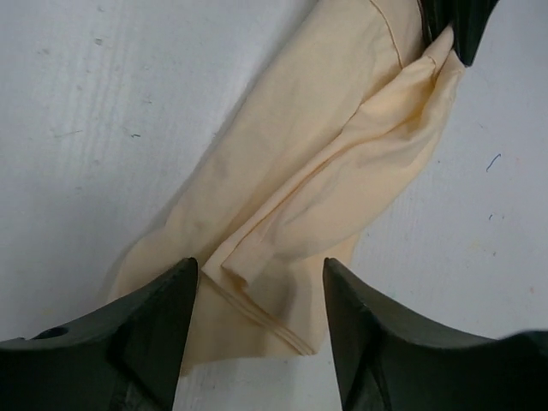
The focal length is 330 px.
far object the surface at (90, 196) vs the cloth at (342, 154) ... the cloth at (342, 154)
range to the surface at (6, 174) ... 12 cm
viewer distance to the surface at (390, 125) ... 19 cm
